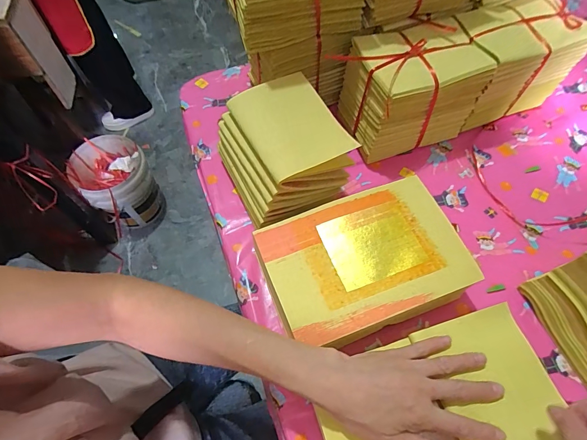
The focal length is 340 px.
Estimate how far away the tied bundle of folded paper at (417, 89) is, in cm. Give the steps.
Edge pixels: (343, 80), (492, 79)
Real size ≈ 22.6 cm
Size in pixels = √((492 − 343)² + (80 − 79)²) = 149 px
Depth = focal length × real size / size in pixels = 340 × 22.6 / 149 = 51.6 cm
